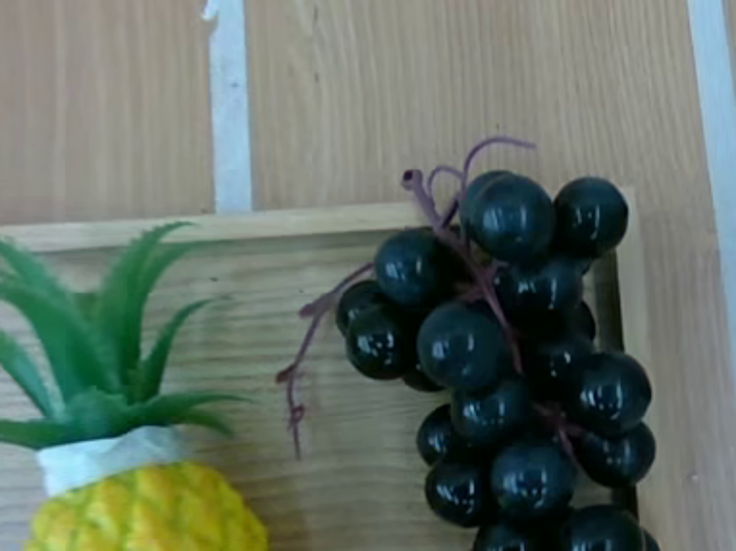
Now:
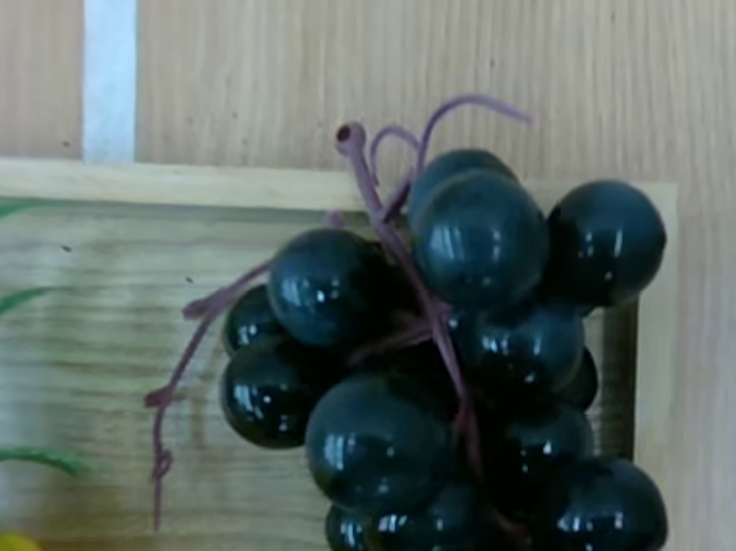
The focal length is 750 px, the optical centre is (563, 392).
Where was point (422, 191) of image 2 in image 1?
[471, 195]
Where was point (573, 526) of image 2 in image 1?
[589, 396]
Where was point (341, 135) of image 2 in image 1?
[406, 177]
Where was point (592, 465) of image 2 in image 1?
[597, 355]
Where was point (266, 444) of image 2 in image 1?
[378, 376]
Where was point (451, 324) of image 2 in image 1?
[496, 282]
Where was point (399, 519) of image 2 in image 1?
[475, 406]
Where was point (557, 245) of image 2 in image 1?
[560, 220]
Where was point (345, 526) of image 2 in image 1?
[432, 439]
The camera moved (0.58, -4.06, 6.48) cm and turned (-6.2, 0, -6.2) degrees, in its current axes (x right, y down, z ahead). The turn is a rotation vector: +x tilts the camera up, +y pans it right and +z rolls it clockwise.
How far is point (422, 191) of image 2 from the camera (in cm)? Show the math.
In image 1: (471, 195)
Lens distortion: small
Corrected for the turn = (471, 195) rotated by (6.2, 0, 6.2) degrees = (495, 96)
Shift in y = 96 - 191 = -95 px
Pixels from centre = 96 - 392 = -296 px
Depth = (focal length * move down - pixels from centre * move ahead) / shift = (750 * (-4.06) - (-296) * 6.48) / (-95) = (-3045 - (-1918.08)) / (-95) = -1126.92 / (-95) = 11.9 cm
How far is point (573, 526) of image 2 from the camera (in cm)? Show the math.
In image 1: (589, 396)
Lens distortion: small
Corrected for the turn = (589, 396) rotated by (6.2, 0, 6.2) degrees = (593, 318)
Shift in y = 318 - 526 = -208 px
Pixels from centre = 318 - 392 = -74 px
Depth = (focal length * move down - pixels from centre * move ahead) / shift = (750 * (-4.06) - (-74) * 6.48) / (-208) = (-3045 - (-479.52)) / (-208) = -2565.48 / (-208) = 12.3 cm
